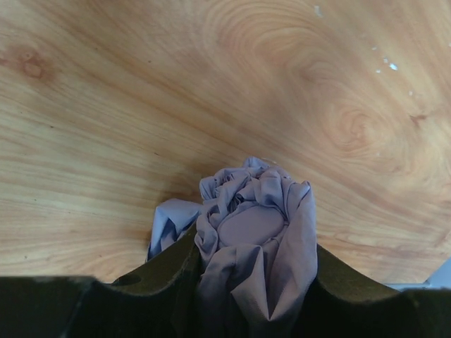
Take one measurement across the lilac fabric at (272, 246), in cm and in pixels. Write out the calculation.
Actual span: about 3.5 cm
Edge pixels: (199, 249), (316, 245)
Apparent span = sqrt((316 - 199)^2 + (249 - 245)^2) = 117 px
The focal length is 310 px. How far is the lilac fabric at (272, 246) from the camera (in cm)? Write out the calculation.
Depth = focal length * actual span / apparent span = 310 * 3.5 / 117 = 9.3 cm
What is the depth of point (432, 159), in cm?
32.3
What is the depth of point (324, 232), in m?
0.303
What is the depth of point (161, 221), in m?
0.150
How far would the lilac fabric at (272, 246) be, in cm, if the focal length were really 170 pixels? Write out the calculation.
Depth = focal length * actual span / apparent span = 170 * 3.5 / 117 = 5.1 cm
